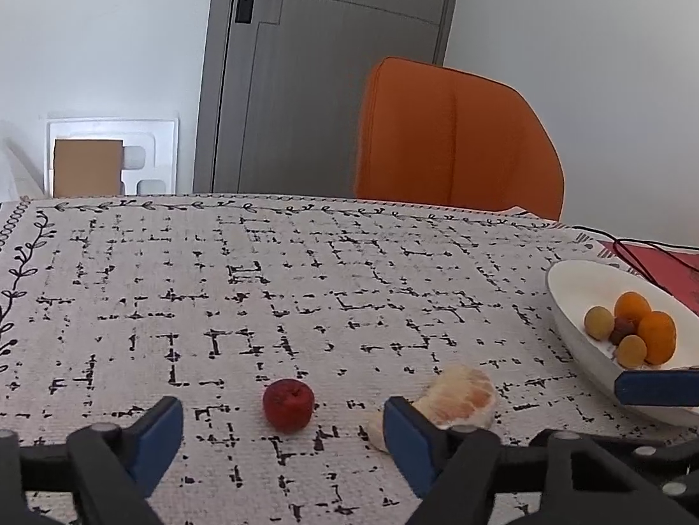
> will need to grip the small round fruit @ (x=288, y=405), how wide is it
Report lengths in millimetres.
About 24 mm across.
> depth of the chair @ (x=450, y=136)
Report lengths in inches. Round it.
Maybe 31 in.
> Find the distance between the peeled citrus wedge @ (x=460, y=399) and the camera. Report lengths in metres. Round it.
It's 0.23 m away.
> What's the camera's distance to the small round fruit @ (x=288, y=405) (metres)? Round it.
The depth is 0.21 m.
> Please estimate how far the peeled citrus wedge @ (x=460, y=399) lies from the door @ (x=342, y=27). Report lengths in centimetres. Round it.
My estimate is 158 cm.
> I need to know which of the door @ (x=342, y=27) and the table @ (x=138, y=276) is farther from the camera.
The door sits farther back.
